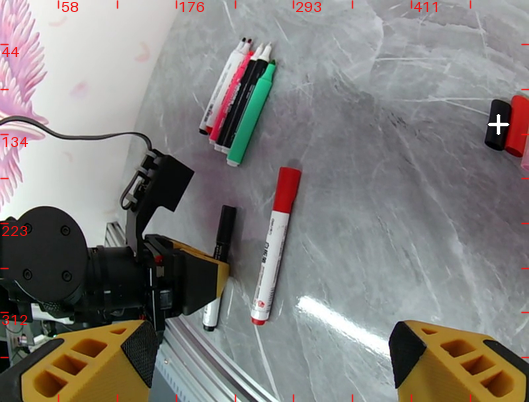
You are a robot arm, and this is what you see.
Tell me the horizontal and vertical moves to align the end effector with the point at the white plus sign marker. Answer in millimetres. right 139; up 72
